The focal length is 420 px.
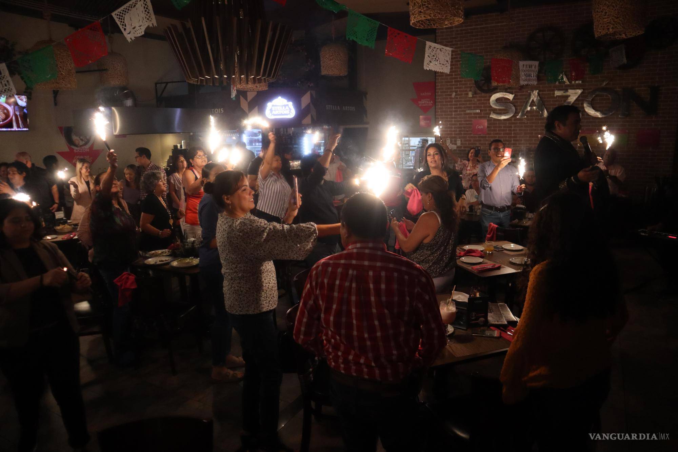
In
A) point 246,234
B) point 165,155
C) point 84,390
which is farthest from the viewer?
point 165,155

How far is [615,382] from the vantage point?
3.65 m

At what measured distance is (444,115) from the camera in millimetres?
9984

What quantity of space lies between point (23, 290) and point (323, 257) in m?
3.16

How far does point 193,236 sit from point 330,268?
144 inches

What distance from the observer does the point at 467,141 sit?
9.81 m

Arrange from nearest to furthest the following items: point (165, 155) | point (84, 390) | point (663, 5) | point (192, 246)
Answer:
point (84, 390), point (192, 246), point (663, 5), point (165, 155)

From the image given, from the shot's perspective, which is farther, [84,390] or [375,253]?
[84,390]

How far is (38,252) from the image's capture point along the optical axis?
2607 mm

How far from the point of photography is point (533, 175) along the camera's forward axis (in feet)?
25.2

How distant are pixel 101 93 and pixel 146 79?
1547mm

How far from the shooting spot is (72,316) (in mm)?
2684

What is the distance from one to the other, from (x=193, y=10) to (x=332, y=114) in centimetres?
1070

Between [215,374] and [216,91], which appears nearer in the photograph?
[215,374]

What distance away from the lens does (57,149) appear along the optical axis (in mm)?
9797

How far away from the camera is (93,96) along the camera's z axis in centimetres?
1051

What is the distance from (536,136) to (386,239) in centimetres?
483

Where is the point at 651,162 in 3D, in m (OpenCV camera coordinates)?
(6.28, -1.28, 8.43)

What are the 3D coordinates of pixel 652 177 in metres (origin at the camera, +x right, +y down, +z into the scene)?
(6.32, -0.98, 8.45)

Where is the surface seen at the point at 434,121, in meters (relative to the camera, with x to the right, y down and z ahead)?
(2.72, -2.97, 11.98)

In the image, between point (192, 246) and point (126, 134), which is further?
point (126, 134)

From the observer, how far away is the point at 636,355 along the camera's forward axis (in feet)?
13.5

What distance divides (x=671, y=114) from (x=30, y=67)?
1051 cm
